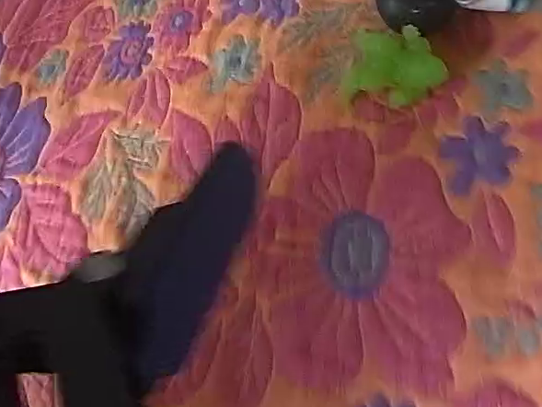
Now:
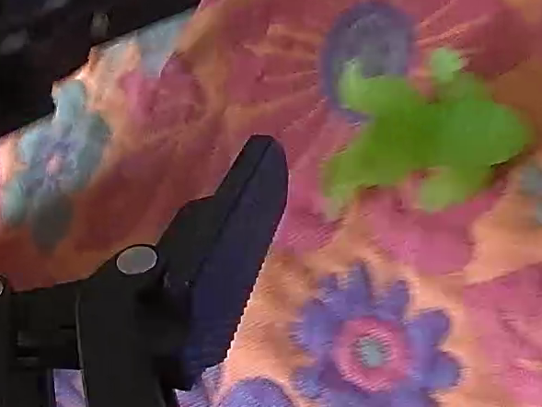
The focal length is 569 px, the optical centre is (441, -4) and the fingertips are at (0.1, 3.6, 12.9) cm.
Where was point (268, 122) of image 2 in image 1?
[291, 303]
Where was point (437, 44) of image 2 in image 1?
[405, 242]
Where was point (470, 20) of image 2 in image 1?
[427, 223]
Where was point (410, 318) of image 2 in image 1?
out of view
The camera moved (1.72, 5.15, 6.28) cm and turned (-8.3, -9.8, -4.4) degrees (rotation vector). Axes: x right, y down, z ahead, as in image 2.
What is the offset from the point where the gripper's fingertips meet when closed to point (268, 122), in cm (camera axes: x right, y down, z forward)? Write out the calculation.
Match in image 1: (291, 303)
Lens distortion: too large to triangulate
Depth by eye ≈ 15.2 cm
Right of the camera ≈ -4.9 cm
Down from the camera ≈ 3.5 cm
Offset = (right, down, depth) - fingertips = (-4.9, 3.5, 15.2) - (0.1, 3.6, 12.9) = (-5.0, -0.1, 2.3) cm
Between the fingers? no
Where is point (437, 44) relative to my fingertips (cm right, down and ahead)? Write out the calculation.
Match in image 1: (405, 242)
Lens distortion: too large to triangulate
Depth by eye ≈ 15.4 cm
Right of the camera = (x - centre x) · depth / focal length = (437 - 441) · 15.4 / 569 = -0.1 cm
Down from the camera = (y - centre y) · depth / focal length = (44 - (-4)) · 15.4 / 569 = 1.3 cm
Offset = (right, down, depth) - fingertips = (-0.1, 1.3, 15.4) - (0.1, 3.6, 12.9) = (-0.2, -2.3, 2.5) cm
Between the fingers? no
